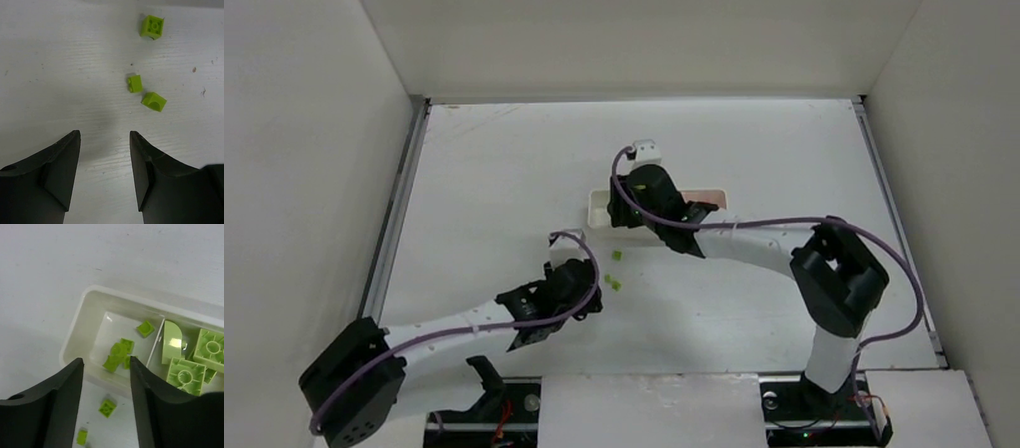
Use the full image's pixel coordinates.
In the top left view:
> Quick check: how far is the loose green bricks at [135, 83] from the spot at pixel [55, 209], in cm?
~12.2 centimetres.
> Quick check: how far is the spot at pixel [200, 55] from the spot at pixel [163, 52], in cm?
~4.4 centimetres.
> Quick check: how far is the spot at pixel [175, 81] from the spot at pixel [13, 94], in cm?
~15.4 centimetres.
